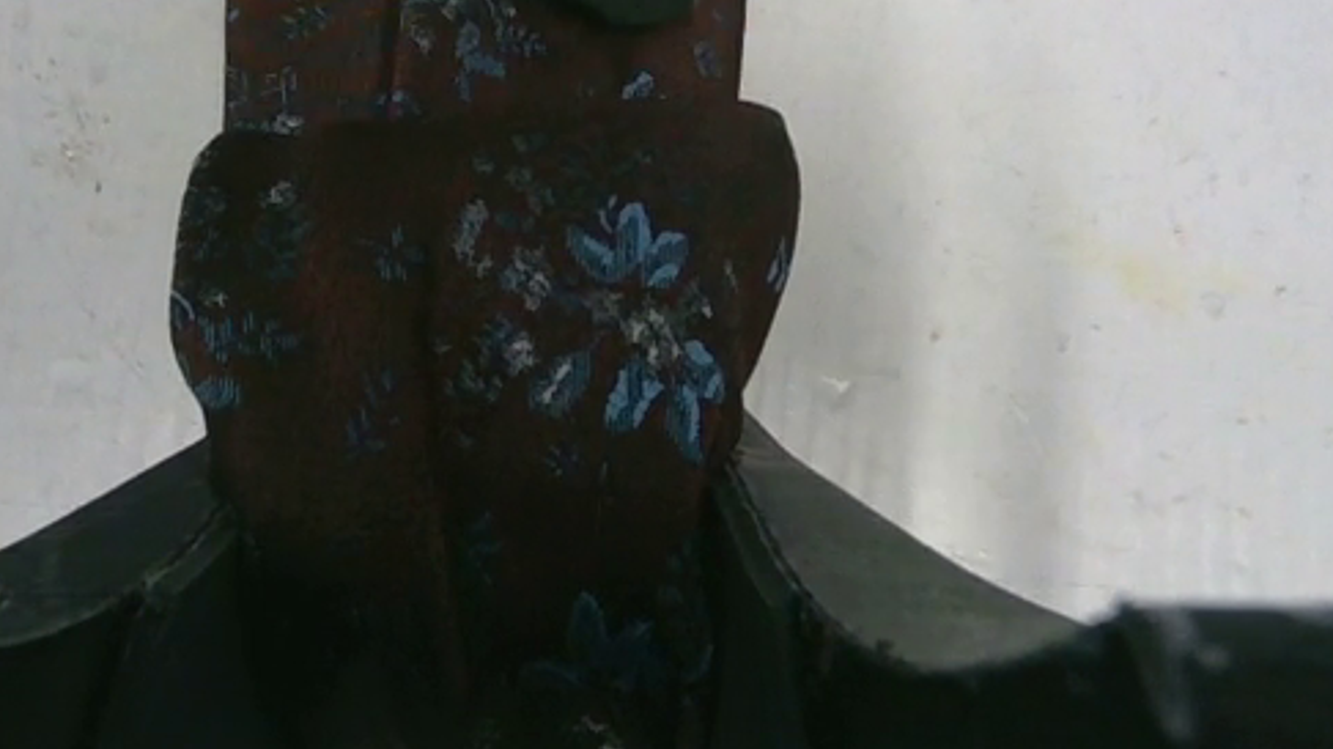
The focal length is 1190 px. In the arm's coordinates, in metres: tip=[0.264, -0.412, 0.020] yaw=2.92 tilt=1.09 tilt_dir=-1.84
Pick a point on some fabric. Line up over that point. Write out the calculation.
Fabric: at (486, 248)
Spot straight below the gripper: (515, 377)
Gap right in the picture ≈ -0.005 m
Gap up in the picture ≈ 0.007 m
Picture right, in the arm's axes = (cos(yaw), sin(yaw)) = (cos(2.92), sin(2.92)) = (-0.976, 0.220)
Picture up, in the arm's axes = (-sin(yaw), cos(yaw)) = (-0.220, -0.976)
Move = gap right × picture right + gap up × picture up = -0.005 × (-0.976, 0.220) + 0.007 × (-0.220, -0.976) = (0.003, -0.008) m
Goal = tip + move = (0.264, -0.412) + (0.003, -0.008) = (0.267, -0.420) m
Distance to move = √(0.003² + (-0.008)²) = 0.009 m
Already lined up (within 0.02 m)? 0.009 < 0.02, so yes
